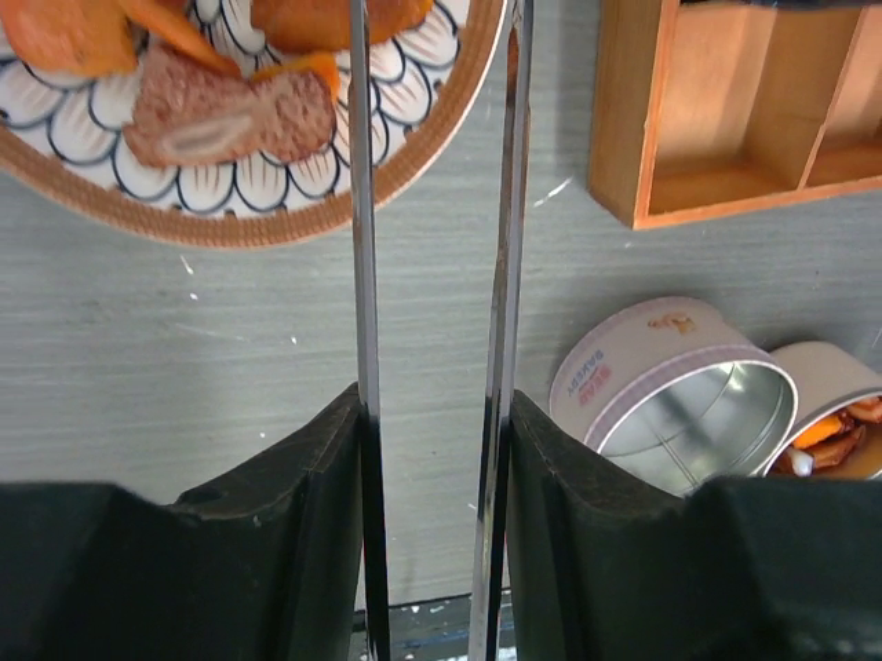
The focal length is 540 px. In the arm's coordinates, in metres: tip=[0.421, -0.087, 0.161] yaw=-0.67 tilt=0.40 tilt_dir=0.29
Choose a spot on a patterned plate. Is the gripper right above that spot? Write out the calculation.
Patterned plate: pixel (62, 143)
Going straight down, the gripper lands at: (369, 217)
Gap right in the picture: about -0.113 m
Gap up in the picture: about 0.047 m
Picture right, in the arm's axes = (cos(yaw), sin(yaw)) = (cos(-0.67), sin(-0.67)) = (0.784, -0.621)
Picture up, in the arm's axes = (-sin(yaw), cos(yaw)) = (0.621, 0.784)
Move = gap right * picture right + gap up * picture up = -0.113 * (0.784, -0.621) + 0.047 * (0.621, 0.784) = (-0.059, 0.107) m
New position = tip + move = (0.421, -0.087) + (-0.059, 0.107) = (0.362, 0.020) m
Length of the move = sqrt((-0.059)^2 + 0.107^2) = 0.122 m
Lined up (within 0.02 m)? 0.122 >= 0.02, so no
